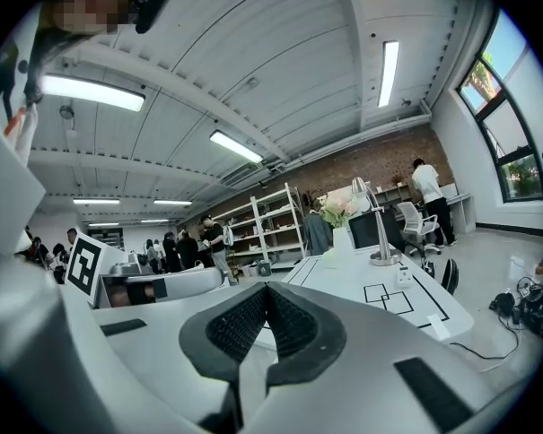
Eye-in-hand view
Depth of the surface at (x=345, y=277) from the viewer? Answer: Roughly 0.49m
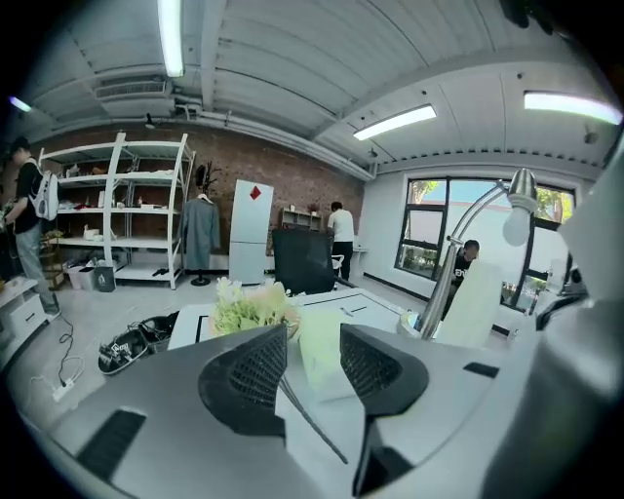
Depth of the surface at (x=183, y=188) from the viewer? Answer: Roughly 1.61m
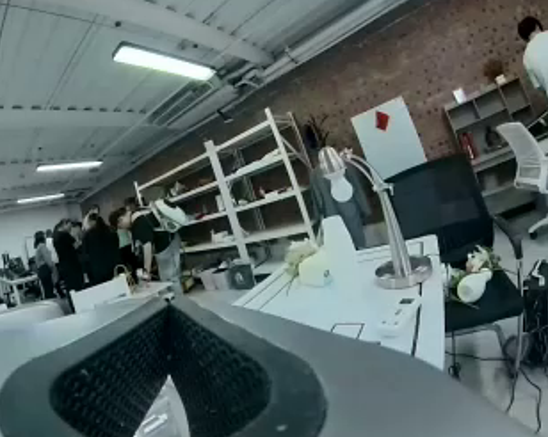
Depth of the surface at (x=73, y=194) from the viewer? Answer: Roughly 4.32m
